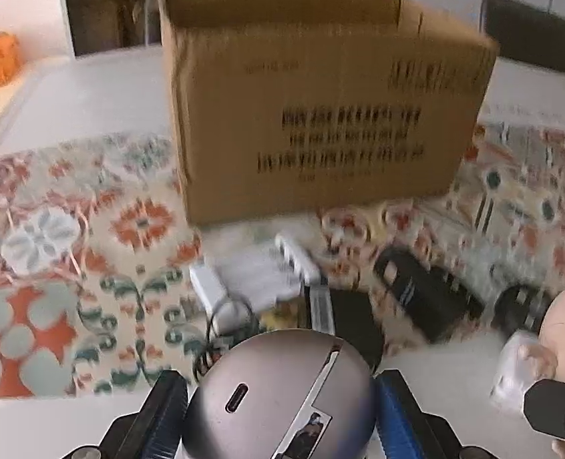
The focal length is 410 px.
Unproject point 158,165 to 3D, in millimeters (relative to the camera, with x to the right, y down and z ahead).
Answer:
(-116, -62, 371)

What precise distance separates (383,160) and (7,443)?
32.0 centimetres

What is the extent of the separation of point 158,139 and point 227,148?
0.177 m

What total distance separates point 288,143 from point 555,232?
0.282m

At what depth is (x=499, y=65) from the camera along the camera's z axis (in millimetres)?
704

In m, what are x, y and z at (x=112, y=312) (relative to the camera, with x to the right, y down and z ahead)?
(-0.113, 0.053, 0.253)

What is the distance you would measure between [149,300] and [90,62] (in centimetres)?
51.0

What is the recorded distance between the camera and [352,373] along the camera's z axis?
106mm

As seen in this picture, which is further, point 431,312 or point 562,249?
point 562,249

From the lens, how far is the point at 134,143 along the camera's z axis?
15.67 inches

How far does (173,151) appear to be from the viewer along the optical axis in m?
0.388

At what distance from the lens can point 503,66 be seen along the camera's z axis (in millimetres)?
706

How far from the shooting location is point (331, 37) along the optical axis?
21.7 cm

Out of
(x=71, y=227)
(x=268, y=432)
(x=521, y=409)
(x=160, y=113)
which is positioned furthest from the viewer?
(x=160, y=113)

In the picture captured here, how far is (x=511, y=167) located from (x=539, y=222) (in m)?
0.092

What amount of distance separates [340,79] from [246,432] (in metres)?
0.208

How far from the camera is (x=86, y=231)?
11.99 inches

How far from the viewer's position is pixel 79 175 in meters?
0.358

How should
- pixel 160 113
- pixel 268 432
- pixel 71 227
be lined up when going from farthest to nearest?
pixel 160 113
pixel 71 227
pixel 268 432

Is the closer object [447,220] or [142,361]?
[142,361]

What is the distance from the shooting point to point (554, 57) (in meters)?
0.769

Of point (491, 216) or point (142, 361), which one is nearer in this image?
point (142, 361)

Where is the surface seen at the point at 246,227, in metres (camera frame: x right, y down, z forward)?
(-0.028, -0.001, 0.314)
